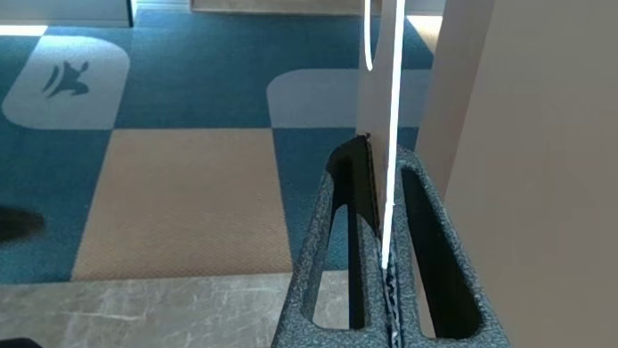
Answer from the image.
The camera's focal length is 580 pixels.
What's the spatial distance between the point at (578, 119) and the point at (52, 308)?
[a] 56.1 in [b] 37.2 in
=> b
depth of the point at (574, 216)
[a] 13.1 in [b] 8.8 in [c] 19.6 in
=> c
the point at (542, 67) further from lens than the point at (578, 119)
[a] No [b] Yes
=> b
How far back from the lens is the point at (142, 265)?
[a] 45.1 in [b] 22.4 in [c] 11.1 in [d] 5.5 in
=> a
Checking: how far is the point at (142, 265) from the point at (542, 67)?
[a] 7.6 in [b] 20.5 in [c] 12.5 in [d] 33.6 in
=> d
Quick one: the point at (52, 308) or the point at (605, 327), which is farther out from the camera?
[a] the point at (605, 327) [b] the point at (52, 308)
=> b
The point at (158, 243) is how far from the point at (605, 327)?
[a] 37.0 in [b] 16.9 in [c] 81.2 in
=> a
